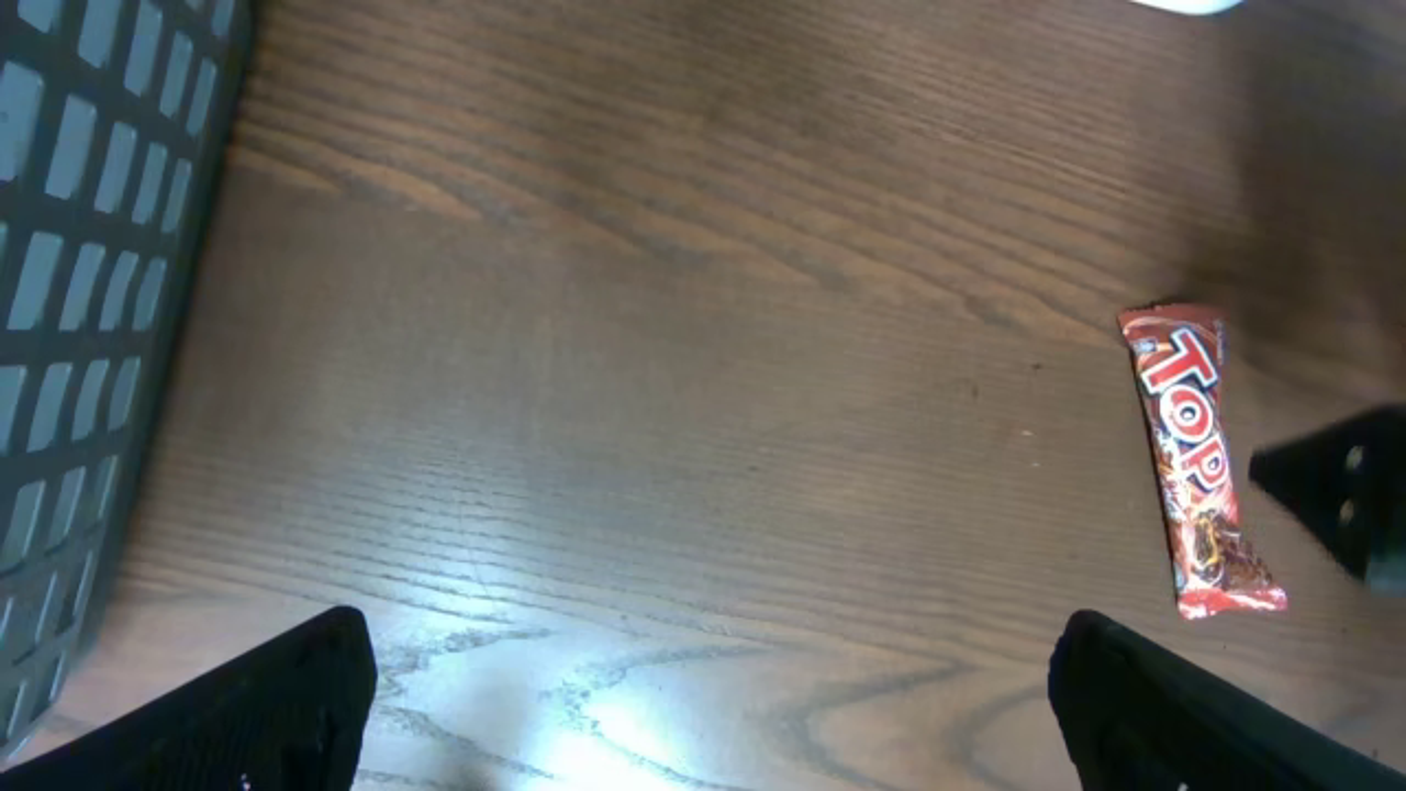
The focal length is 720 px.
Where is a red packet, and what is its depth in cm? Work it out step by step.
Location: (1174, 332)
Edge pixels: (1171, 306), (1233, 608)
Span in pixels = √((1233 − 1171)² + (608 − 306)²) = 308 px
Physical span ≈ 18.1 cm
Depth = focal length × physical span / span in pixels = 720 × 18.1 / 308 = 42.3 cm
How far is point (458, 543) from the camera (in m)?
0.326
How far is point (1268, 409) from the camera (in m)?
0.412
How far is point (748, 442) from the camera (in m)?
0.351
